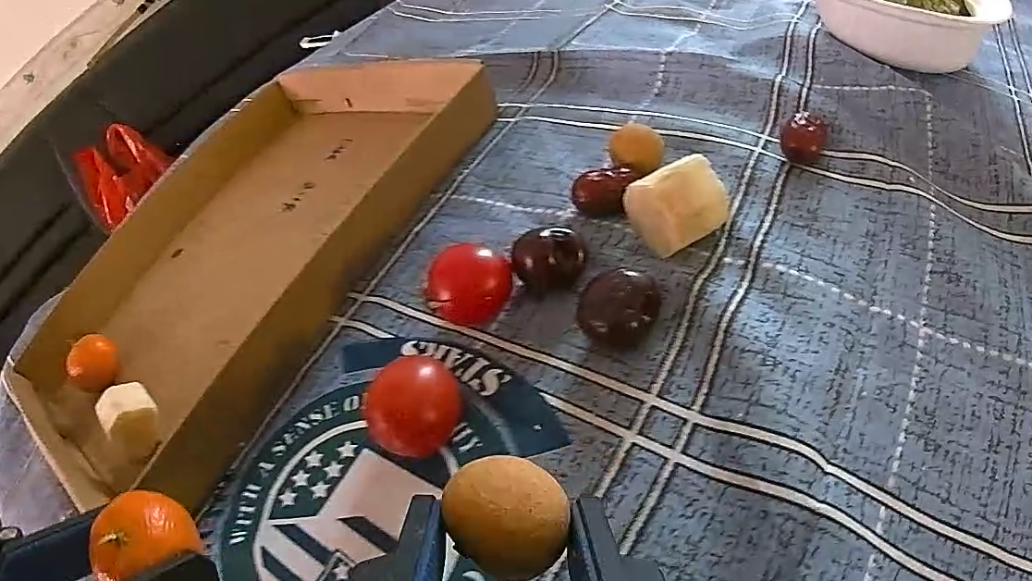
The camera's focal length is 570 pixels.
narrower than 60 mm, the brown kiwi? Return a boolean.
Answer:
True
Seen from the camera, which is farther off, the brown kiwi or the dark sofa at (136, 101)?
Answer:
The dark sofa
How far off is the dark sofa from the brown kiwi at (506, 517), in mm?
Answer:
About 1294 mm
